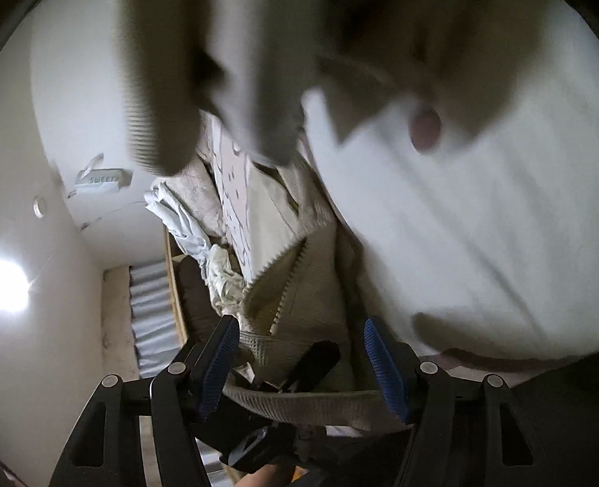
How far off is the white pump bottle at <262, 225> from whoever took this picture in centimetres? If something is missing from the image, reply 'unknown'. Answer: unknown
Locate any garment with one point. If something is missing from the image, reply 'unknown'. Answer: <309, 405>
